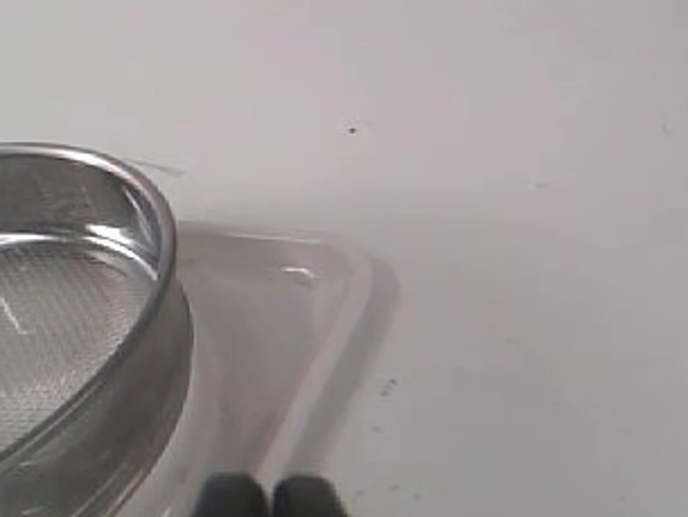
Estimate how far from the lens the surface at (565, 118) is. (Unit: m) Digits only. Answer: 0.467
Give an estimate of the distance between the surface at (217, 86) and the surface at (495, 380). (Unit: m) Digits only. Answer: 0.247
am i right that the surface at (495, 380) is further from camera than the surface at (429, 215) Answer: nope
What's the distance from my viewpoint to the surface at (544, 369) in m? Digits only. Answer: 0.360
In terms of distance from the camera, does the surface at (429, 308) exceed the surface at (217, 86)? Answer: nope
What distance separates the surface at (429, 215) from the surface at (565, 118) in m? Digits only. Answer: 0.078
